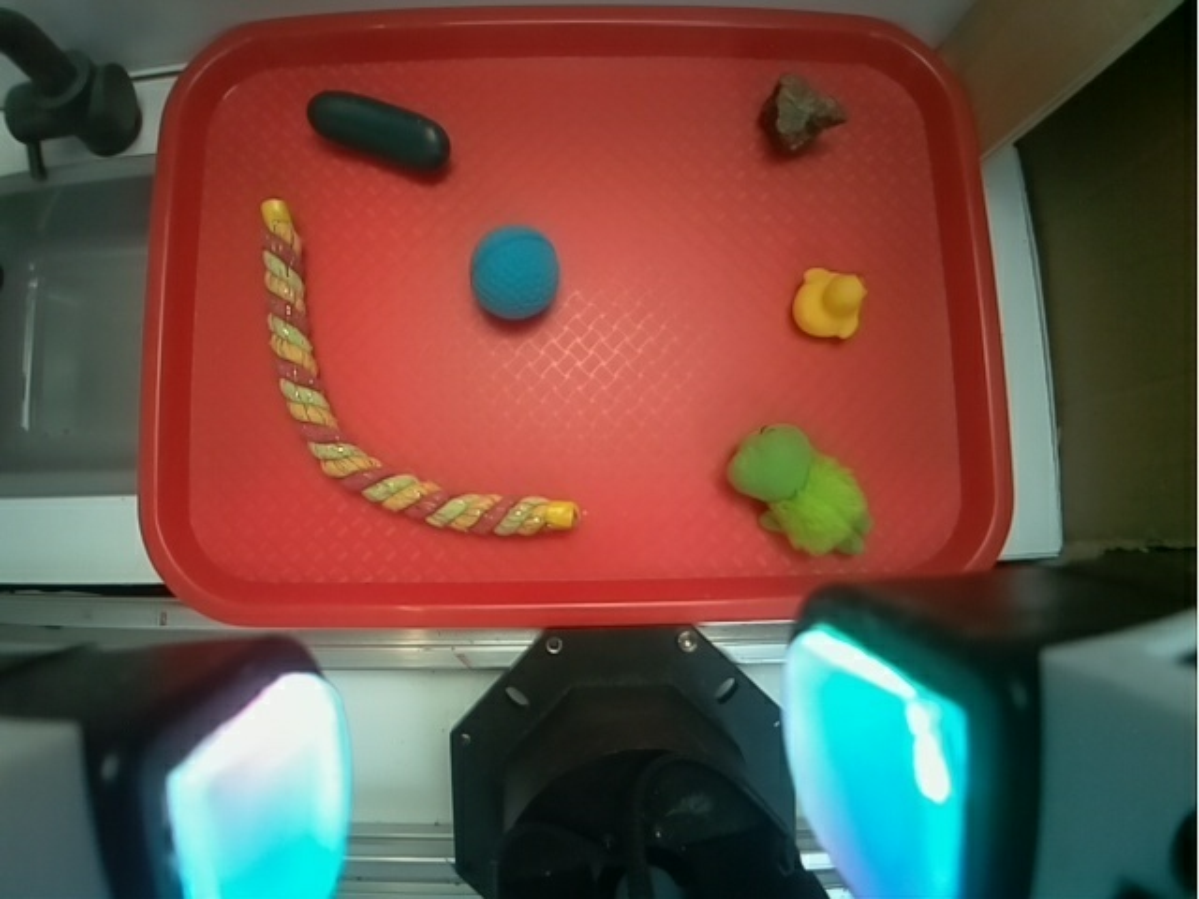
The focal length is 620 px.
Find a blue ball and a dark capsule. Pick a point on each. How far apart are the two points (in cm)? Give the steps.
Blue ball: pixel (516, 272), depth ≈ 25.4 cm
Dark capsule: pixel (379, 133), depth ≈ 26.6 cm
Offset across the image ≈ 9.1 cm
Depth offset = 26.6 - 25.4 = 1.2 cm
Distance = √(offset across the image² + depth offset²) = √(9.1² + 1.2²) = 9.2 cm
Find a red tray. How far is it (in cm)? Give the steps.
Pixel: (562, 583)
Opposite edges: (147, 317), (995, 317)
Size in the image = 995 - 147 = 848 px
Actual size ≈ 37.8 cm
Distance from the camera = focal length × actual size / size in the image = 620 × 37.8 / 848 = 27.6 cm
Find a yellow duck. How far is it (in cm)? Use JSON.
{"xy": [828, 304], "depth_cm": 26.8}
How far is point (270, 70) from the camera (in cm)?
28.0
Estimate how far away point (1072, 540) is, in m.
0.284
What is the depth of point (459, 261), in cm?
27.7
